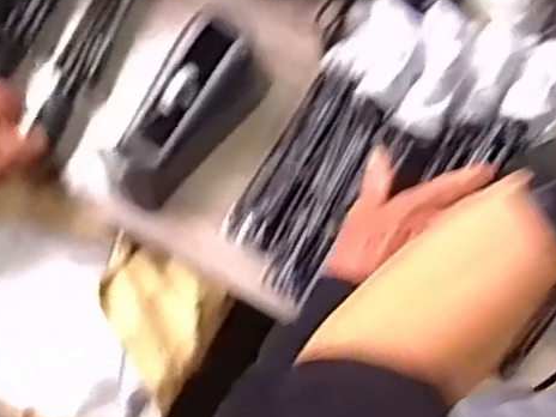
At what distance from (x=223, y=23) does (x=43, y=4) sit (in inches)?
8.32

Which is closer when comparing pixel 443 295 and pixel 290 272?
pixel 443 295

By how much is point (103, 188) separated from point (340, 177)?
255 mm

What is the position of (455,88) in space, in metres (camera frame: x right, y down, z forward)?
(0.158, -0.107, 0.682)

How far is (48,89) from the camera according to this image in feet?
2.70

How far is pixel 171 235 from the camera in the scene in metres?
0.82

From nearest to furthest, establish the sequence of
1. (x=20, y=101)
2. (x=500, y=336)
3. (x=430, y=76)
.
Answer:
(x=500, y=336) < (x=430, y=76) < (x=20, y=101)

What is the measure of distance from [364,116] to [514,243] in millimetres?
423

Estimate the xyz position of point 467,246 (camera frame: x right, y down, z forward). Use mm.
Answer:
(84, 17, 337)

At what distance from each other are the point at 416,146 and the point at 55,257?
38.5 centimetres

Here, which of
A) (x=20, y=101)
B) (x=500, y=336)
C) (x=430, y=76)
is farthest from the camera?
(x=20, y=101)

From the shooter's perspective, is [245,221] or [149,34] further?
[149,34]

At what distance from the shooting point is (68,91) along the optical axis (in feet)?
2.73

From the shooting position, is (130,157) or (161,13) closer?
(130,157)

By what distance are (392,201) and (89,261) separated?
336 millimetres

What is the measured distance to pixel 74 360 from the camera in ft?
2.53

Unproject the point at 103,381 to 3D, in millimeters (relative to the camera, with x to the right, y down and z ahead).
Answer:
(-165, 166, 760)

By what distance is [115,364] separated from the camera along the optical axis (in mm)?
768

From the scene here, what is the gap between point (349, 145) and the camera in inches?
28.88

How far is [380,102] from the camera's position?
2.396 feet

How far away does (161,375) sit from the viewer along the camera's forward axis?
719 mm

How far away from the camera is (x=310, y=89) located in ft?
2.63

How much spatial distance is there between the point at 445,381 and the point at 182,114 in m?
0.50
